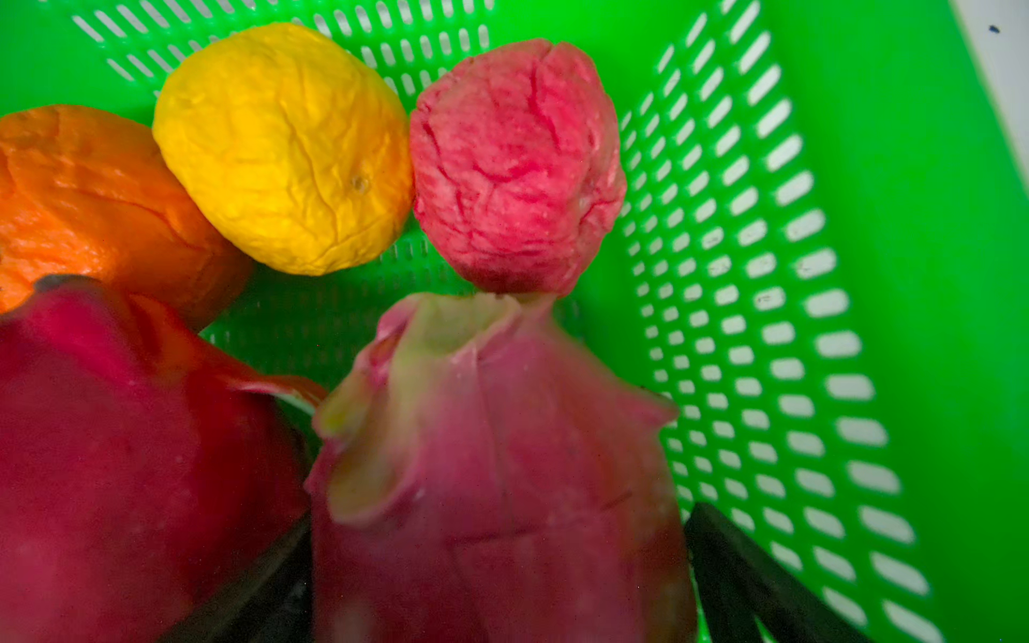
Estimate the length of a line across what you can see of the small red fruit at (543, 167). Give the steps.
Actual size ≈ 5.5 cm
Edges: (414, 175), (620, 163)
Size in pixels = √((620 − 414)² + (175 − 163)²) = 206 px
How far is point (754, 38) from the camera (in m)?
0.075
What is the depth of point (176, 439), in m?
0.080
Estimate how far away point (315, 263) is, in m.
0.109
